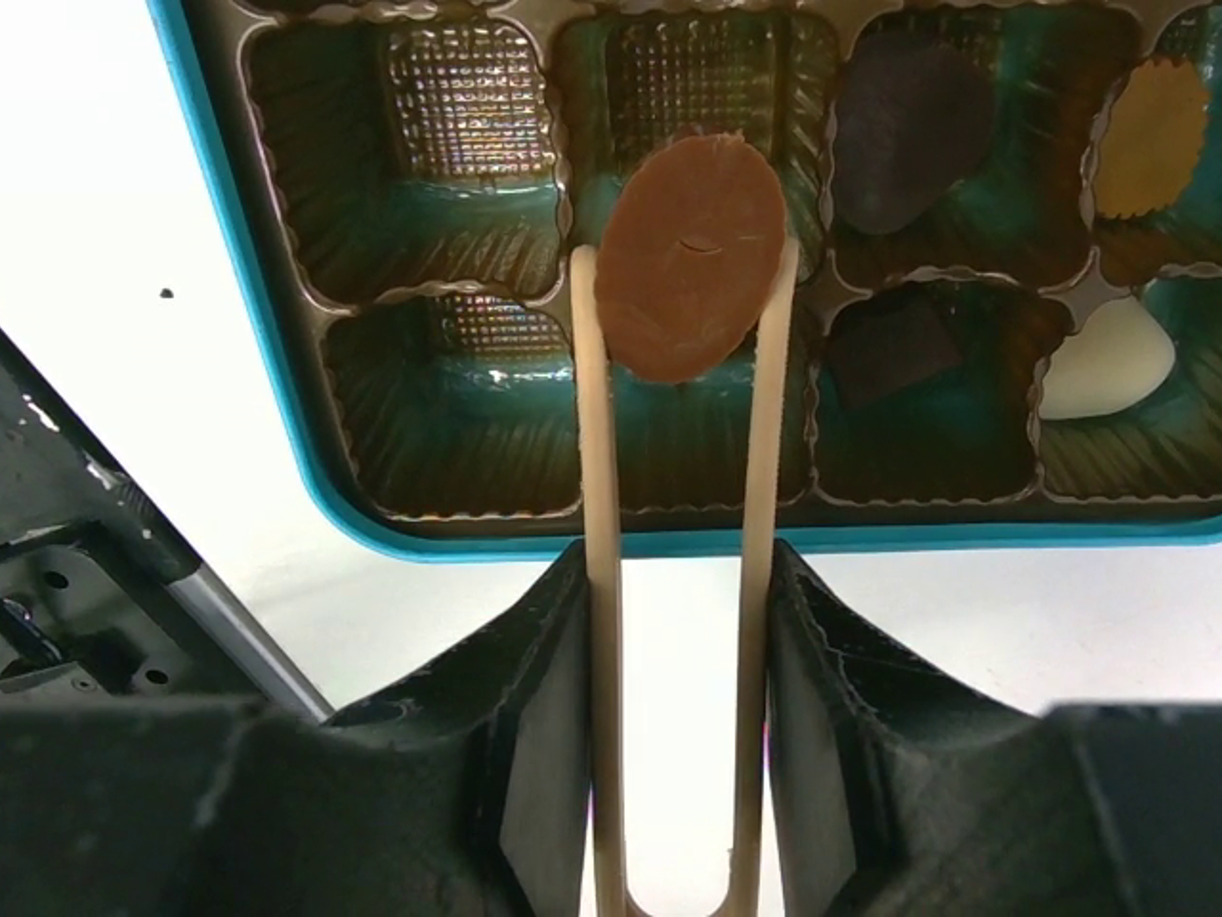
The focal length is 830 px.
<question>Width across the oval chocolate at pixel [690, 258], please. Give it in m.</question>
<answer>0.024 m</answer>
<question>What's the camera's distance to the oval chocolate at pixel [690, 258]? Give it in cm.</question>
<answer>11.1 cm</answer>
